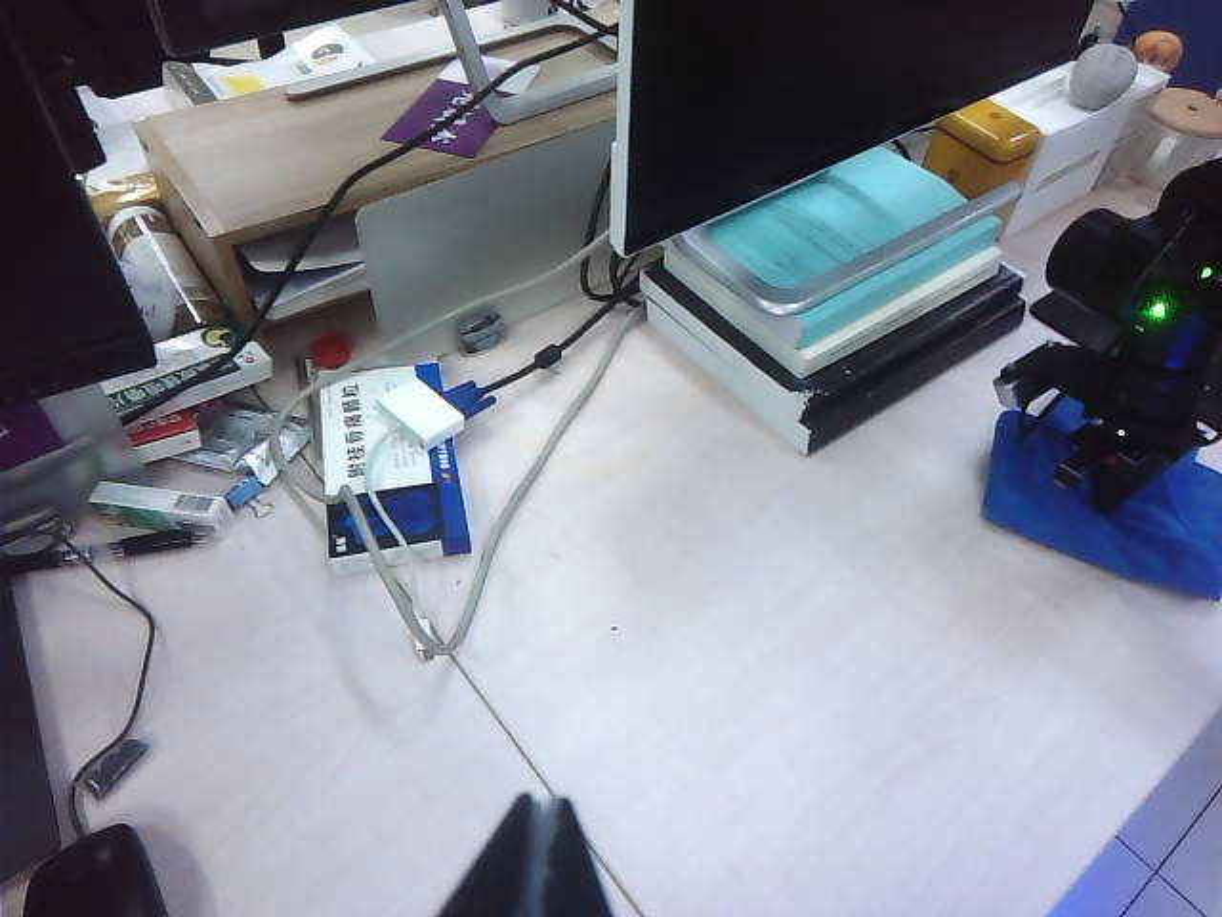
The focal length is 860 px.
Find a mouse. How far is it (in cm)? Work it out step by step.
Position in the image: (100, 877)
Endpoints: (37, 870), (151, 870)
Apparent span = 151 - 37 = 114 px
Physical span: about 6.4 cm
Distance = focal length * physical span / apparent span = 860 * 6.4 / 114 = 48.3 cm
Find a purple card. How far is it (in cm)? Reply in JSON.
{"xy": [464, 138], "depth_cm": 76.0}
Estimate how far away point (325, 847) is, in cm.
49.6
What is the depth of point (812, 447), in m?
0.71
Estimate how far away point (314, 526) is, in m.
0.65
